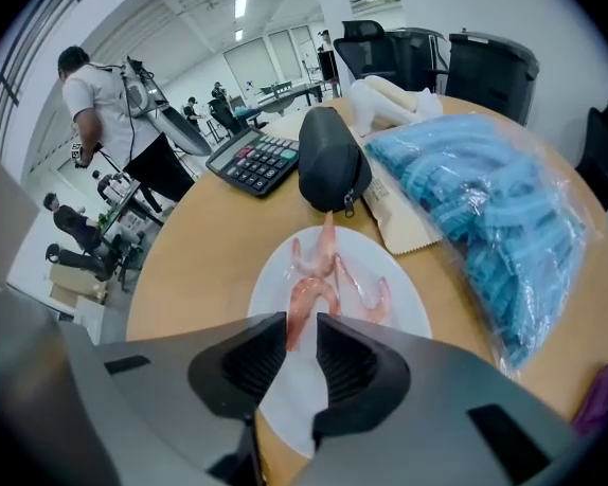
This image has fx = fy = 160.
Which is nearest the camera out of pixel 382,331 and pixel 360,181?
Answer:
It looks like pixel 382,331 is nearer.
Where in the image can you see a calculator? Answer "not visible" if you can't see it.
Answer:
251,160
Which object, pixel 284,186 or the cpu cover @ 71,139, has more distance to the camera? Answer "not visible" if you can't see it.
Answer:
not visible
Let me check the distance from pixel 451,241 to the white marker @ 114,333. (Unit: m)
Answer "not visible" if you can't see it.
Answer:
not visible
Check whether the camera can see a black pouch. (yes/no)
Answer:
yes
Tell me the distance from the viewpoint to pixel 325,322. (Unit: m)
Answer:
Roughly 0.094 metres from the viewpoint.
